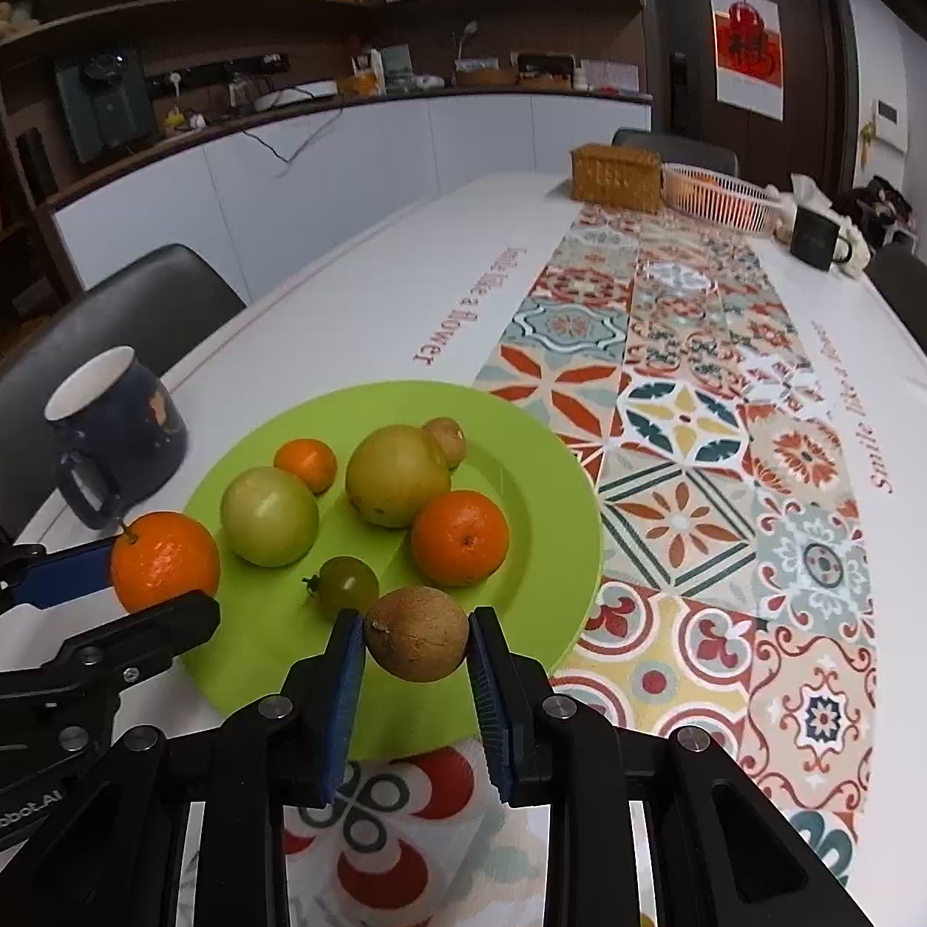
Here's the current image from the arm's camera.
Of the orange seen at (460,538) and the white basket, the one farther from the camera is the white basket.
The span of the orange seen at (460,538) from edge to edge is 4 cm.
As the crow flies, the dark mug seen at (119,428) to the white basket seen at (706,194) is 89 cm.
